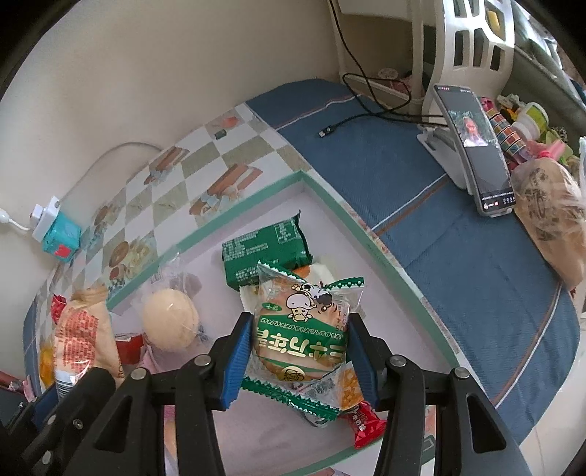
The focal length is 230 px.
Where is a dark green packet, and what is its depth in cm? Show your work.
Location: (279, 243)
Edges: (224, 268), (304, 237)
Span in the image = √((304 − 224)² + (268 − 237)²) = 86 px
Actual span ≈ 7.2 cm
Distance = focal length × actual span ÷ span in the image = 230 × 7.2 ÷ 86 = 19.3 cm
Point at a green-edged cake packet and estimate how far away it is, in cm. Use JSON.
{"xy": [300, 328], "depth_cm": 10.7}
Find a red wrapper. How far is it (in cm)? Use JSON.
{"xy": [365, 422], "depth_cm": 11.6}
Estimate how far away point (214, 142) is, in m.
0.323
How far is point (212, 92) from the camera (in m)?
0.333
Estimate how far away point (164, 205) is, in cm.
28.1
